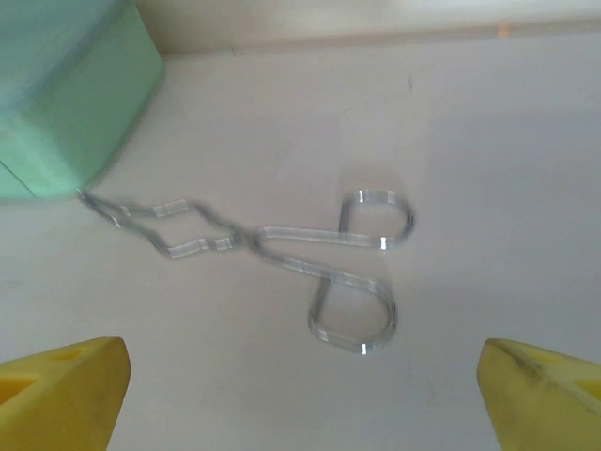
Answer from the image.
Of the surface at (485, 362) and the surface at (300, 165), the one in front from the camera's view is the surface at (485, 362).
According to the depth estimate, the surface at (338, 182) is 26.7cm from the camera.
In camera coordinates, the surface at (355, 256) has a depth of 22.5cm.
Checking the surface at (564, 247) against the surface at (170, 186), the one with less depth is the surface at (564, 247).
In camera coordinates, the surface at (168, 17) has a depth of 44.2cm.
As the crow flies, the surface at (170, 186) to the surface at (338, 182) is 13.4cm.
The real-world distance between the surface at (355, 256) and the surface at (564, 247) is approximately 11.7cm.
